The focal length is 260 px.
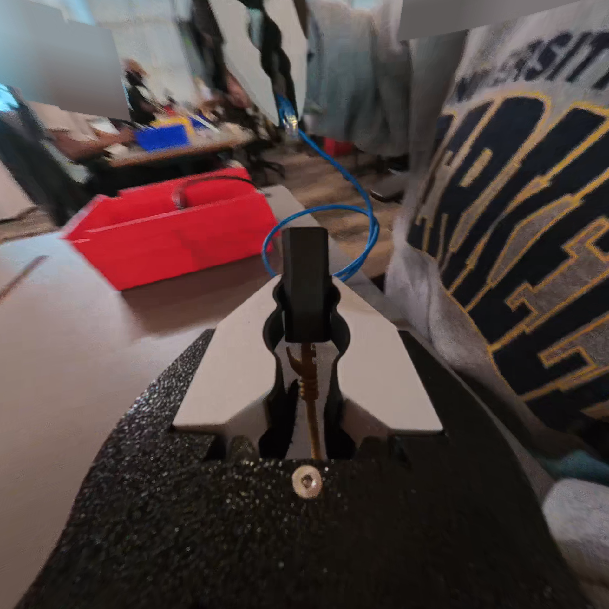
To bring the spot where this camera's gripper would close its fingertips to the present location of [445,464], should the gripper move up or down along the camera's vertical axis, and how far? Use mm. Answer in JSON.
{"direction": "down", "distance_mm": 51}

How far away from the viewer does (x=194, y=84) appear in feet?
13.622

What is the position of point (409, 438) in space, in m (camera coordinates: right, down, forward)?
(0.025, 0.032, 0.061)

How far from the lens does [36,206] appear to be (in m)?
3.530

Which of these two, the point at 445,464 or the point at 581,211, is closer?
the point at 445,464

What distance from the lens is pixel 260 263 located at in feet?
1.428

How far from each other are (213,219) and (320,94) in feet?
0.715

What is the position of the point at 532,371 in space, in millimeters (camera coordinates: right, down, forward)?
(161, 47, 180)

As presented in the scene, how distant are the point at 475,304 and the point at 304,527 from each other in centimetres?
22.4

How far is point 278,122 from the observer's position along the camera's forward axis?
0.206 metres

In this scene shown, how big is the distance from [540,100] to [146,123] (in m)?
3.757

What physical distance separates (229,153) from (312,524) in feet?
7.039

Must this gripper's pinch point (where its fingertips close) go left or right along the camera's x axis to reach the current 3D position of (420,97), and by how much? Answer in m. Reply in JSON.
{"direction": "right", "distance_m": 0.137}

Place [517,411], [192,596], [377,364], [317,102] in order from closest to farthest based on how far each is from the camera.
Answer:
[192,596]
[377,364]
[517,411]
[317,102]

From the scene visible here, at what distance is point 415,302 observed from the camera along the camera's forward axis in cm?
28.4

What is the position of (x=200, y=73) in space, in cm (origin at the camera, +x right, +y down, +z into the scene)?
(-165.5, -369.8, 408.4)

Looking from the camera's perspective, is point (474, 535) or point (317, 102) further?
point (317, 102)

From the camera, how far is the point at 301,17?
0.212 meters

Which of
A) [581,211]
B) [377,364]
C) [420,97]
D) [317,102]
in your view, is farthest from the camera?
[317,102]

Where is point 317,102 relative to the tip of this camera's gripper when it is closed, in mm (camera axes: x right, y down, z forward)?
(17, -246, 179)

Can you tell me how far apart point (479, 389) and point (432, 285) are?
0.103 m

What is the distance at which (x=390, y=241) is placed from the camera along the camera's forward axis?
174.4 cm

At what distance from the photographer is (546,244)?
0.526ft

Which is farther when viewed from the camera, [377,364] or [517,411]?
[517,411]

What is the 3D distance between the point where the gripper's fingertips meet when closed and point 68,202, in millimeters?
2218

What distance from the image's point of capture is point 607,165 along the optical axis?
0.135m

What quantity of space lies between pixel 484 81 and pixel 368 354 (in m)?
0.259
